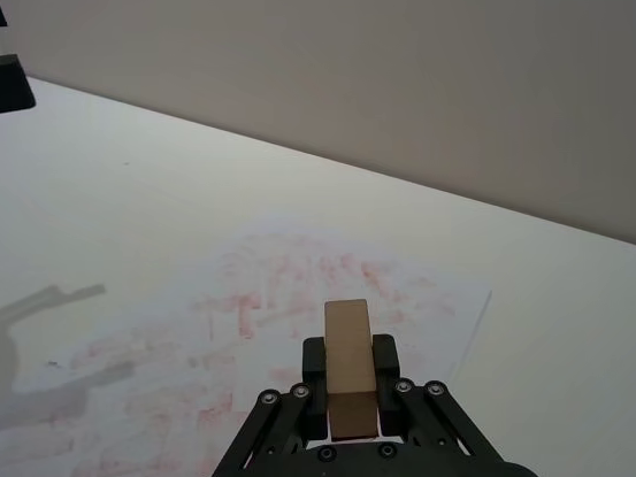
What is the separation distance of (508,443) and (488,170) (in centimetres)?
28.3

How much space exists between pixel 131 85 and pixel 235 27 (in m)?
0.209

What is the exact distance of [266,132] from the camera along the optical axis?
563mm

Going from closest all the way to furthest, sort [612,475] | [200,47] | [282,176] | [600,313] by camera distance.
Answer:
[612,475] → [600,313] → [282,176] → [200,47]

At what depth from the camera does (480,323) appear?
316 mm

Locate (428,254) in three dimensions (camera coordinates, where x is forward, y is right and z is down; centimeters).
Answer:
(38.1, 9.4, 1.4)

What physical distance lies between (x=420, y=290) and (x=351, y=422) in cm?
19.9

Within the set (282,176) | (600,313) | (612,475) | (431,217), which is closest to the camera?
(612,475)

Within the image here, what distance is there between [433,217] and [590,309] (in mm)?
155

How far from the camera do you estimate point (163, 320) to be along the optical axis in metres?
0.302

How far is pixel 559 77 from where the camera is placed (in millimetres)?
376

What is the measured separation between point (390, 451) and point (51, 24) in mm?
760

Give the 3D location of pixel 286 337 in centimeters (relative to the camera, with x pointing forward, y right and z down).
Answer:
(29.6, -2.0, 6.4)

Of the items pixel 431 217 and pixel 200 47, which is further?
pixel 200 47

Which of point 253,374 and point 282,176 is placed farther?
point 282,176

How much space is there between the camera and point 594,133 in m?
0.385

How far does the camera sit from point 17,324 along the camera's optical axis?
29.2cm

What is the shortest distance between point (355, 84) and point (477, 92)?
12.6 cm

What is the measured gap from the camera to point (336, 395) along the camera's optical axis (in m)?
0.153

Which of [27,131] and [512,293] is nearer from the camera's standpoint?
[512,293]

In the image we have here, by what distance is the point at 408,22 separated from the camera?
1.363ft

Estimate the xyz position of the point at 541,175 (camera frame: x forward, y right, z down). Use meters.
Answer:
(0.425, 0.215, -0.061)

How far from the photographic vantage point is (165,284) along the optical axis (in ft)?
1.088
